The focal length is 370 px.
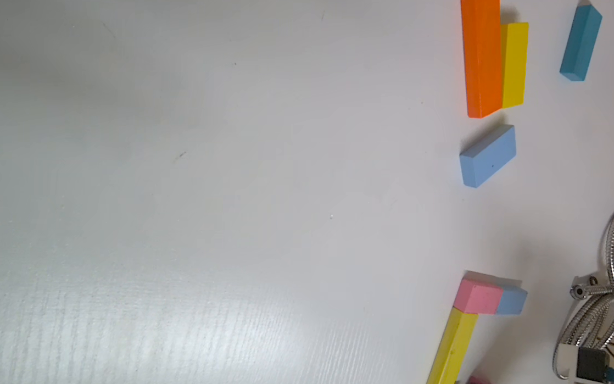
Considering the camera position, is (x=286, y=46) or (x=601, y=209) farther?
(x=601, y=209)

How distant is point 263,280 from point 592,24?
383 mm

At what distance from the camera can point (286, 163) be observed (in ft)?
0.754

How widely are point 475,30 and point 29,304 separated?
30.3 centimetres

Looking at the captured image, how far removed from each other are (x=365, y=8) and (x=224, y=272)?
0.171m

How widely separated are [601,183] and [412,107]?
1.269 feet

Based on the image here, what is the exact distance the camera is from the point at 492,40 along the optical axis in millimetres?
271

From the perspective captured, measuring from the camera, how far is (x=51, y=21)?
0.175m

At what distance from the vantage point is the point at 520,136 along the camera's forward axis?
0.337 meters

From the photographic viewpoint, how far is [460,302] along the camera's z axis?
0.331m

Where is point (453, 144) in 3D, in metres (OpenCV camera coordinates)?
(0.122, -0.037, 0.294)

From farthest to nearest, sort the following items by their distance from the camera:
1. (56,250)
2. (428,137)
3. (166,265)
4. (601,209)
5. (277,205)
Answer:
(601,209) > (428,137) > (277,205) > (166,265) > (56,250)

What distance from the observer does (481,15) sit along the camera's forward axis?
26.4 centimetres

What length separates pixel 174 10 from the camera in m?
0.192

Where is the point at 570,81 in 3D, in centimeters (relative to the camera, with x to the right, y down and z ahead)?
(28.3, -11.3, 36.2)

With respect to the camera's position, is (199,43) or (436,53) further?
(436,53)

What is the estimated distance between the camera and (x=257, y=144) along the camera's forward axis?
22.0 cm

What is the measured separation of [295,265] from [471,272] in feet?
0.661

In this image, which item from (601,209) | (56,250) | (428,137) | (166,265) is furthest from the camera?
(601,209)

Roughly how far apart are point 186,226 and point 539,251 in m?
0.400

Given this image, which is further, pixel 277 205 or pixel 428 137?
pixel 428 137

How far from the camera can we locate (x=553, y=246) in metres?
0.419

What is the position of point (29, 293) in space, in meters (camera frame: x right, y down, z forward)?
(-0.119, 0.044, 0.185)
